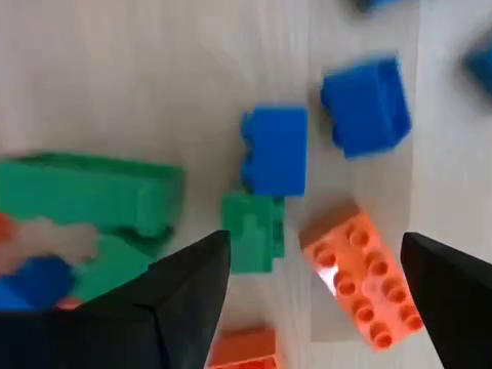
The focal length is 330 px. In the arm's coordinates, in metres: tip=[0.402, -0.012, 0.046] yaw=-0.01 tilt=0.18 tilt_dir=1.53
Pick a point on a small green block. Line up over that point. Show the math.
Small green block: at (252, 234)
Where the gripper would land: (311, 205)
Gap right in the image ≈ -0.025 m
Gap up in the image ≈ -0.004 m
Image right, in the arm's axes = (cos(yaw), sin(yaw)) = (cos(-0.01), sin(-0.01)) = (1.000, -0.010)
Image up, in the arm's axes = (-sin(yaw), cos(yaw)) = (0.010, 1.000)
Move = gap right * image right + gap up * image up = -0.025 * (1.000, -0.010) + (-0.004) * (0.010, 1.000) = (-0.025, -0.004) m
New position = tip + move = (0.402, -0.012) + (-0.025, -0.004) = (0.377, -0.016) m
Distance to move = sqrt((-0.025)^2 + (-0.004)^2) = 0.025 m
Lined up before the move (within 0.02 m)? 0.025 >= 0.02, so no
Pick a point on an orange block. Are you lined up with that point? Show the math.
Orange block: at (354, 281)
Where the gripper would land: (311, 205)
Gap right in the image ≈ 0.018 m
Gap up in the image ≈ -0.030 m
Image right, in the arm's axes = (cos(yaw), sin(yaw)) = (cos(-0.01), sin(-0.01)) = (1.000, -0.010)
Image up, in the arm's axes = (-sin(yaw), cos(yaw)) = (0.010, 1.000)
Move = gap right * image right + gap up * image up = 0.018 * (1.000, -0.010) + (-0.030) * (0.010, 1.000) = (0.018, -0.030) m
New position = tip + move = (0.402, -0.012) + (0.018, -0.030) = (0.420, -0.042) m
Distance to move = sqrt(0.018^2 + (-0.030)^2) = 0.035 m
Lined up (within 0.02 m)? 0.035 >= 0.02, so no
